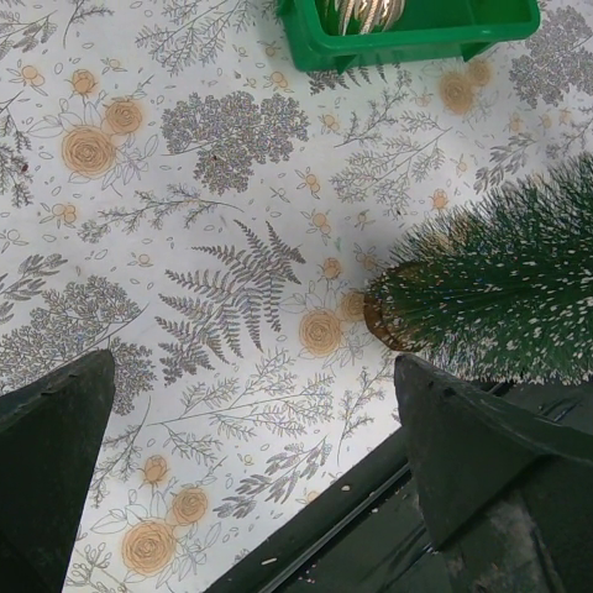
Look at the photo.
Input: Turned upside down, would this picture show the bristly tree on the gripper's right? Return JSON.
Output: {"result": "no"}
Input: A vertical line starts at the photo's centre and slides sideways. To reach a side edge without ever crossing the bristly tree, which way should it slide, left or right? Return JSON.
Output: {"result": "left"}
Input: If this photo were flipped left to right, which half would the part of the green bin at column 435, row 30 appear in, left or right? Return JSON.
Output: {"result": "left"}
